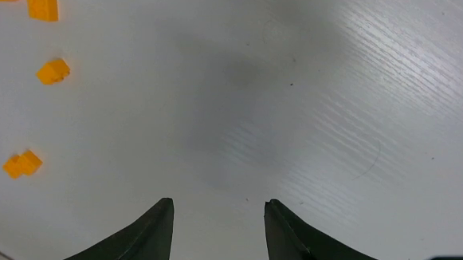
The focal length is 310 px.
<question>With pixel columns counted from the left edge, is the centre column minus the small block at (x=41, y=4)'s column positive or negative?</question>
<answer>positive</answer>
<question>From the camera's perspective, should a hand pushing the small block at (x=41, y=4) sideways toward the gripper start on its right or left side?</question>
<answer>left</answer>
